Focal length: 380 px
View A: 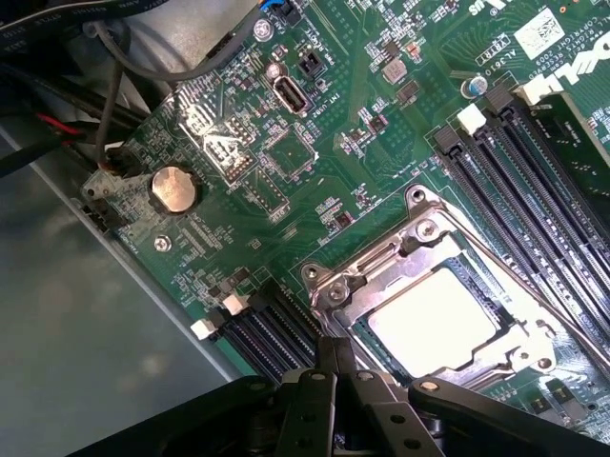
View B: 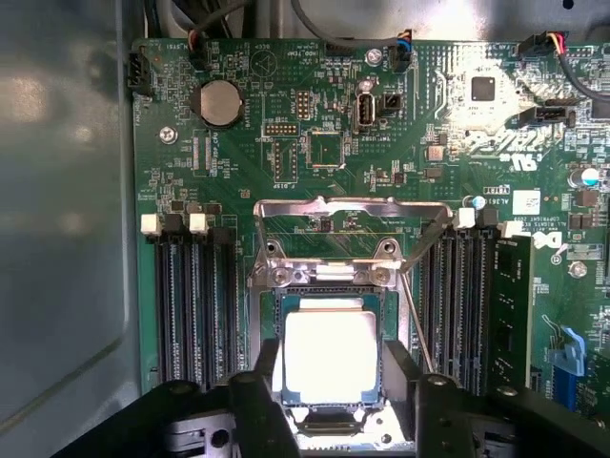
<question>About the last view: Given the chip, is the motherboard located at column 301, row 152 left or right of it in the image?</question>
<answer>left</answer>
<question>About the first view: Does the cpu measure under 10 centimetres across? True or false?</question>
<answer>true</answer>
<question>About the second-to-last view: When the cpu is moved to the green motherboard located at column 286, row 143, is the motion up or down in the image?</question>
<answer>up</answer>
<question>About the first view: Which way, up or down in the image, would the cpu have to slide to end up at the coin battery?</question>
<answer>up</answer>
